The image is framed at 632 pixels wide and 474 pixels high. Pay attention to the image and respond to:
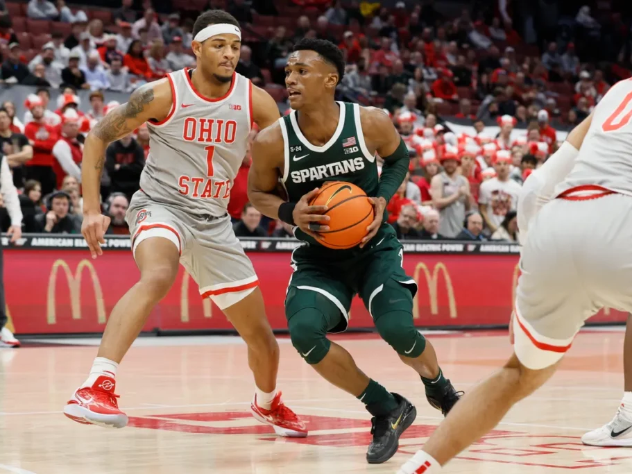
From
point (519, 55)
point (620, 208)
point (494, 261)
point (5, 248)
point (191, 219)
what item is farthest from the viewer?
point (519, 55)

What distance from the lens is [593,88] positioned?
28.8 metres

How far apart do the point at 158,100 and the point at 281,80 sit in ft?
52.2

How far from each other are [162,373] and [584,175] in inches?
254

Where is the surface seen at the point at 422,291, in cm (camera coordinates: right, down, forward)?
(151, 78, 1546)

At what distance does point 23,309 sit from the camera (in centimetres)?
1303

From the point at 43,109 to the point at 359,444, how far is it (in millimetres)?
10951

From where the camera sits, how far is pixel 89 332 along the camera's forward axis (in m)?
13.3

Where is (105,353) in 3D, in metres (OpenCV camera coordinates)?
(-1.09, 0.60, 5.61)

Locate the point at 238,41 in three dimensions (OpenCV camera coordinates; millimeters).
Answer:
(-467, -1187, 6575)

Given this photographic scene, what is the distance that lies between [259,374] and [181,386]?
2499mm

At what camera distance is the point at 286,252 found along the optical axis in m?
14.5

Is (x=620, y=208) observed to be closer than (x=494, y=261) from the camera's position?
Yes

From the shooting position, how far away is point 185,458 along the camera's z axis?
5472 millimetres

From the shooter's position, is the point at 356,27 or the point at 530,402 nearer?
the point at 530,402

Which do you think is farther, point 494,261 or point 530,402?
point 494,261

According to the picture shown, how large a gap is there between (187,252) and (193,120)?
2.59ft

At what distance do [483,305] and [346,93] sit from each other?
778cm

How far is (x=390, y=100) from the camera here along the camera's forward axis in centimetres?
2254

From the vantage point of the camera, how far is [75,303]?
13260mm

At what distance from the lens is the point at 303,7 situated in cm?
2633

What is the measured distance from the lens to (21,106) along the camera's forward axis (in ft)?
57.0

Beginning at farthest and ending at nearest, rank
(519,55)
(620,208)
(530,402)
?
(519,55)
(530,402)
(620,208)
